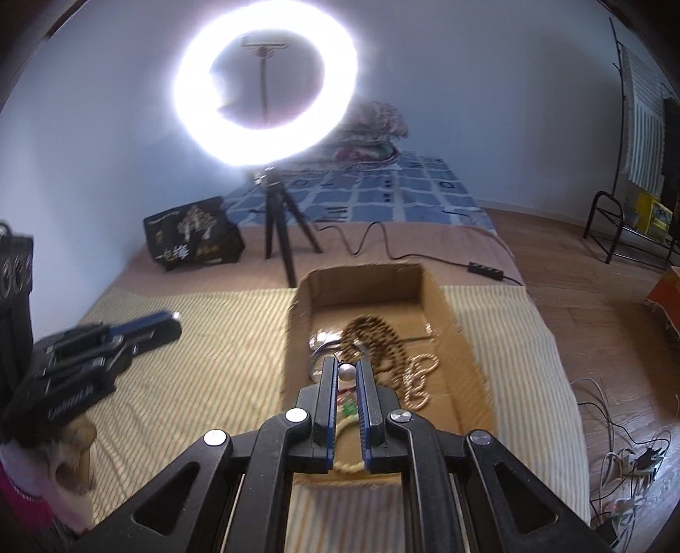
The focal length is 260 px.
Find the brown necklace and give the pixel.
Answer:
(374, 336)

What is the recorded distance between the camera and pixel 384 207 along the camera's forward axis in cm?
70.9

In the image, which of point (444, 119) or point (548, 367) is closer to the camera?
point (548, 367)

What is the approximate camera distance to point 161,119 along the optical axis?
1.857 feet

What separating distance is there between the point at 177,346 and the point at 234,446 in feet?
1.187

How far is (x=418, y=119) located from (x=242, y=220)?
48.51 inches

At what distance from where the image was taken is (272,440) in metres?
0.063

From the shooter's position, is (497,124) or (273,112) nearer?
(273,112)

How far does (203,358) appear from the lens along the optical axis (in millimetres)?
324

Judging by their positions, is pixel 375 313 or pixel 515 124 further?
pixel 515 124

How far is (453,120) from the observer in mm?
1200

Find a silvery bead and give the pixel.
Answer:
(347, 371)

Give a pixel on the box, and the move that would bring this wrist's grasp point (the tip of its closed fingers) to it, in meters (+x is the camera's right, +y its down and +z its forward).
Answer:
(463, 340), offset (0.123, 0.009, 0.113)

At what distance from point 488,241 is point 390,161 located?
711 mm

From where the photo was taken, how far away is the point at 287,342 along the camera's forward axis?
0.843 ft

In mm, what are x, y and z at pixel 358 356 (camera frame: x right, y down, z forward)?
(21, 71, 303)

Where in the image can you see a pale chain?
[419,374]

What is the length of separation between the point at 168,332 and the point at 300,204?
717 mm

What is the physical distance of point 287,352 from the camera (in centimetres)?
24.9

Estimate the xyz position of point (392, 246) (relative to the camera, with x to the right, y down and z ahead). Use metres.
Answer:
(0.101, -0.097, 0.509)

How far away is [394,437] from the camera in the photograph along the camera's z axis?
0.070 meters
